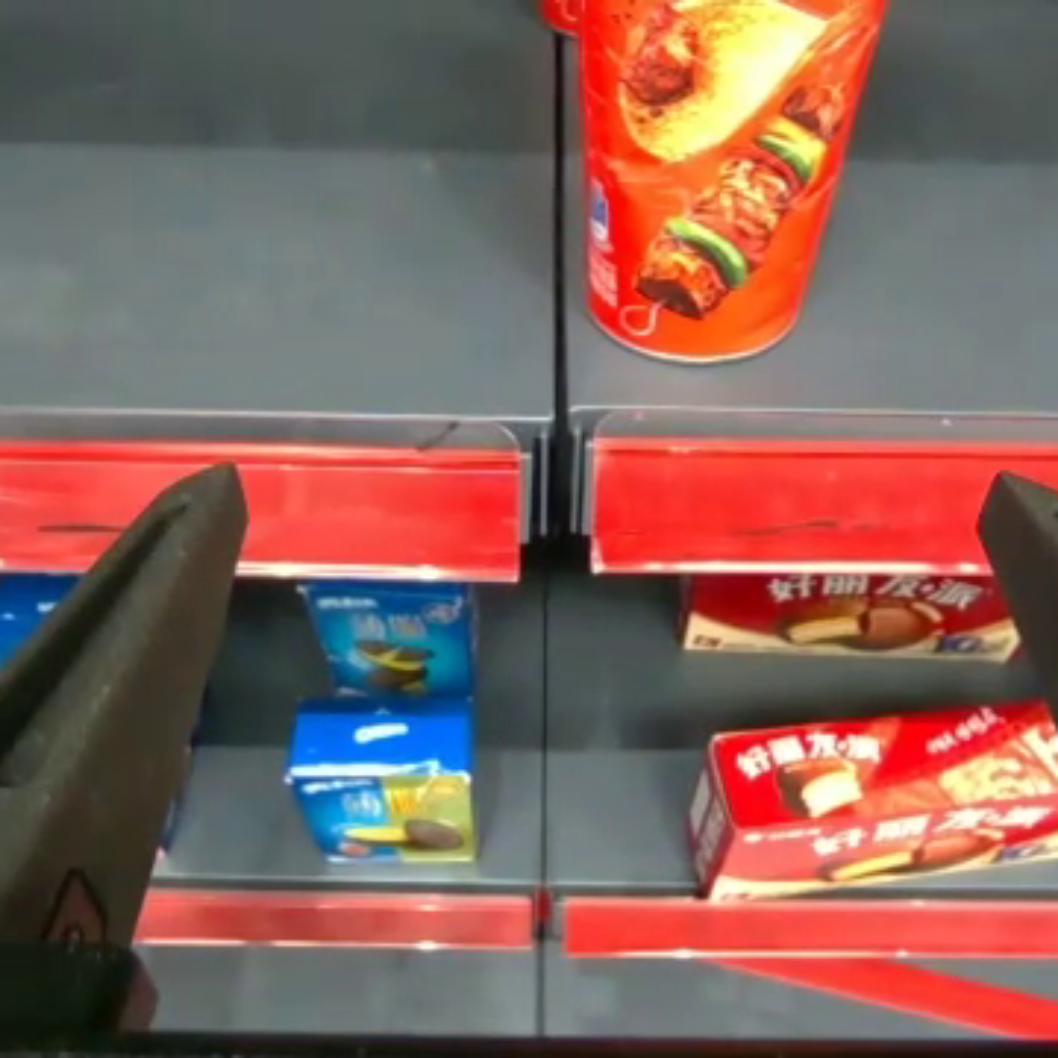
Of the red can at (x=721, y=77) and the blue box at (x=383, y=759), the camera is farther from the blue box.
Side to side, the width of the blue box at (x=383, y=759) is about 94 millimetres.
